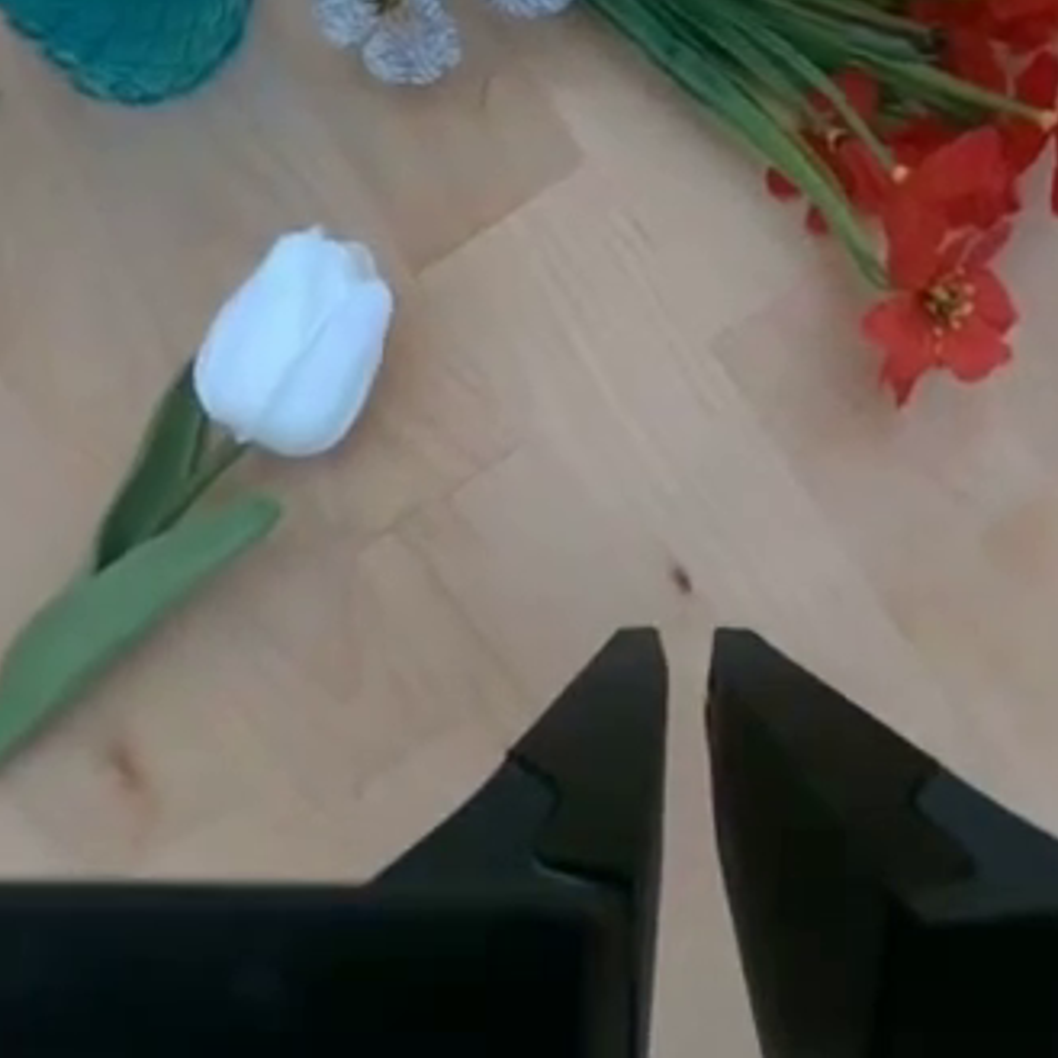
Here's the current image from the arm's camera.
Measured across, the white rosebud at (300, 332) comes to 3 cm.
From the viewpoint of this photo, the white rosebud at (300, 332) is 20 cm away.
